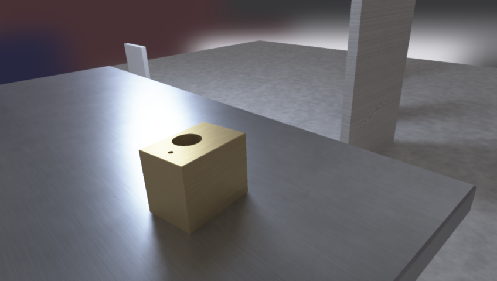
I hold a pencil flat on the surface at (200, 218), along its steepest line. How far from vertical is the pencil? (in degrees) 0
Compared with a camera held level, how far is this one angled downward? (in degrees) 24
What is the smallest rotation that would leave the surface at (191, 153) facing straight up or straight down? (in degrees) 0
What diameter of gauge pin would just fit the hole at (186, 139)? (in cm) 2.5
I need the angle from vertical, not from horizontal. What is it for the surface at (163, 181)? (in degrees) 0
